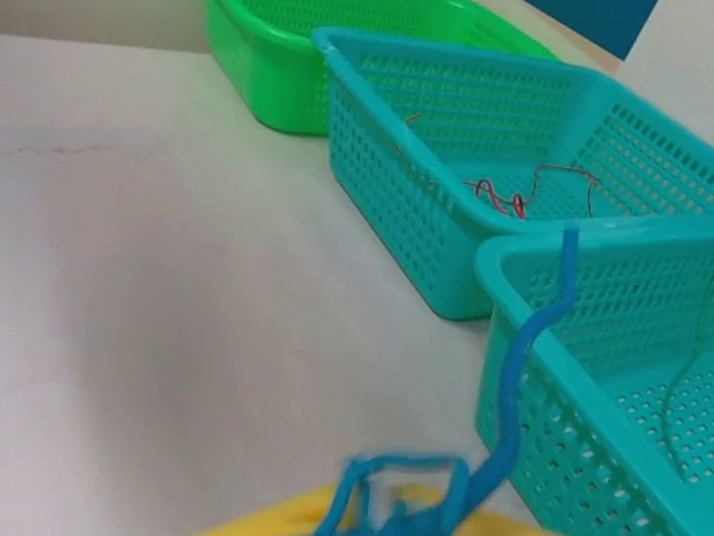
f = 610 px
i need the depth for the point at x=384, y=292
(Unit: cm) 41.7
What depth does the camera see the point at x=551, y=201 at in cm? 59.7
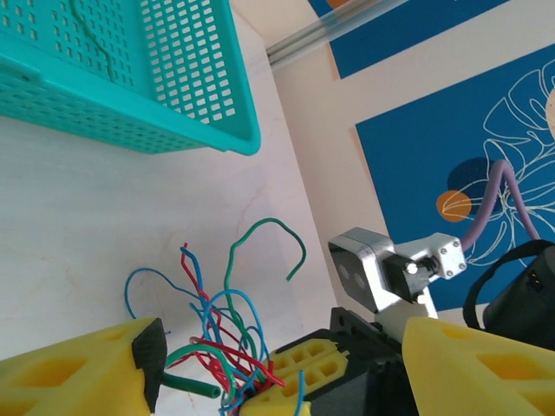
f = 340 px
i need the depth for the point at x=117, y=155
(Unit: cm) 30.0
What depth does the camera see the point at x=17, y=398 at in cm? 6.0
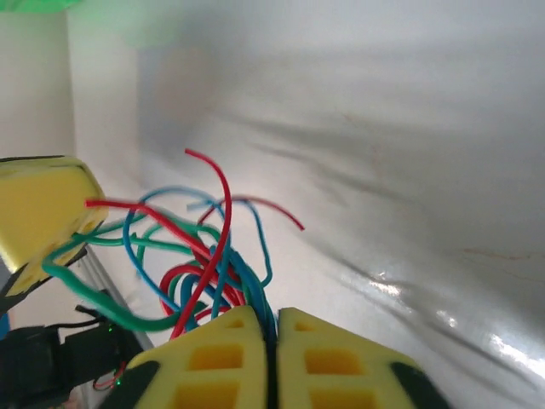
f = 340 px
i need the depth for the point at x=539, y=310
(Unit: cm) 8.9
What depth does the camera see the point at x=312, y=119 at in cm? 14.4
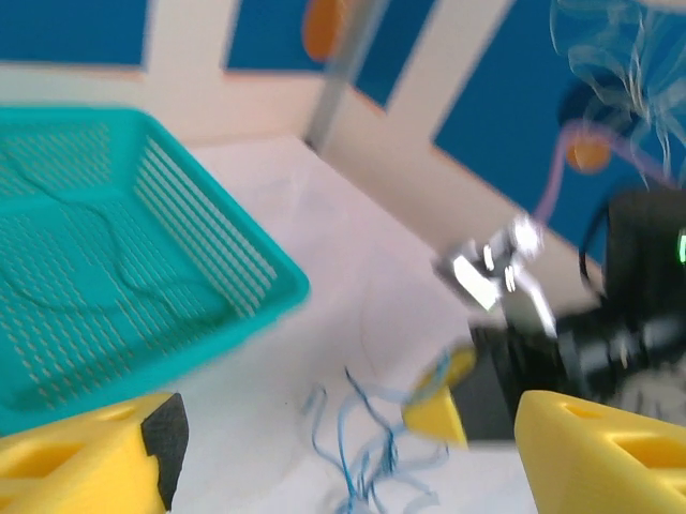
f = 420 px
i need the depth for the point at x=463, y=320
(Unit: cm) 63.5
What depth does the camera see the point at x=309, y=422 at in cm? 41.7
